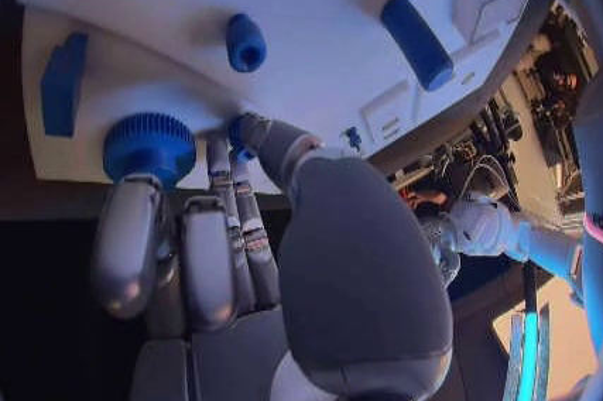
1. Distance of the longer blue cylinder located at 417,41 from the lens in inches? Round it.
2
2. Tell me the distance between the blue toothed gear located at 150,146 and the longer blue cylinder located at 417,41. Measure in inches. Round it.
5
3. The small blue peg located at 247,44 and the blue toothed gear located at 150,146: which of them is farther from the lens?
blue toothed gear
